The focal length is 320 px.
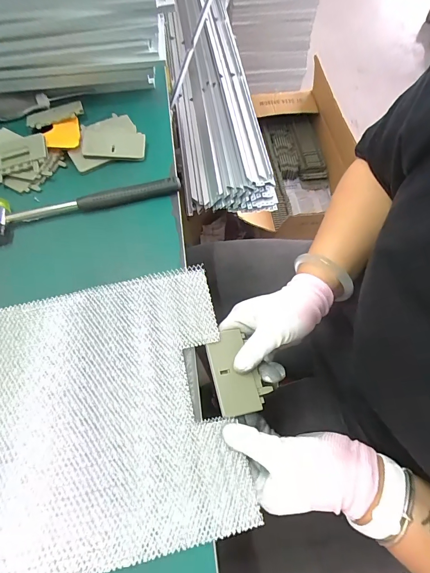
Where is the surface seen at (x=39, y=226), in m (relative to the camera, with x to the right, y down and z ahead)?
(-0.224, -0.076, 0.412)

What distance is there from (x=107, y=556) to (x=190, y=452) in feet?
0.311

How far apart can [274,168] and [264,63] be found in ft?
2.340

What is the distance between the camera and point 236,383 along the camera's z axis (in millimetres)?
327

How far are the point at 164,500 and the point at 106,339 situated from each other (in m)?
0.158

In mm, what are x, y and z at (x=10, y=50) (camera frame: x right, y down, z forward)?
(-262, -302, 414)

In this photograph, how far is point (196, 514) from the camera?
0.884ft

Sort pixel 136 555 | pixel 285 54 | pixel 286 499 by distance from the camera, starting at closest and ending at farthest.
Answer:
pixel 136 555 < pixel 286 499 < pixel 285 54

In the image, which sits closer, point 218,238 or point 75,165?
point 75,165

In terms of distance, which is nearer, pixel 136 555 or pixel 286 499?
pixel 136 555

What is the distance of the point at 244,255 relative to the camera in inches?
22.76

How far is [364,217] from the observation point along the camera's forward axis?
0.376 metres

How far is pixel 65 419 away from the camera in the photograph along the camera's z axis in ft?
0.987

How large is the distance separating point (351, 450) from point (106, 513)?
0.217 metres

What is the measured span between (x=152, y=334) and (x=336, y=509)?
22.9cm

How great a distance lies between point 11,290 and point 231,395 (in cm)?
31.4

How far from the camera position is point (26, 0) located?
1.206 feet

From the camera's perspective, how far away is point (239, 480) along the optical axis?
0.288 meters

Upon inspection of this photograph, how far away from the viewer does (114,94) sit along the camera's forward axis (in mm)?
529

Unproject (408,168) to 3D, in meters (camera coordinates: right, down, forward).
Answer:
(0.164, -0.100, 0.274)

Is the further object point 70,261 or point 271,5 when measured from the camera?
point 271,5

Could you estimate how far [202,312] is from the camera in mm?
353

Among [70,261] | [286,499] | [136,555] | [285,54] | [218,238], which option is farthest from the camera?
[285,54]
